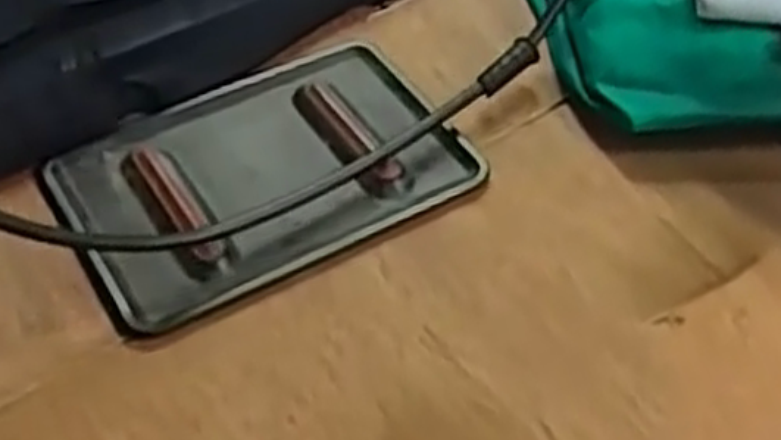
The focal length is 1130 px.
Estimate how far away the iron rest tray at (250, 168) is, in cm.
63.1
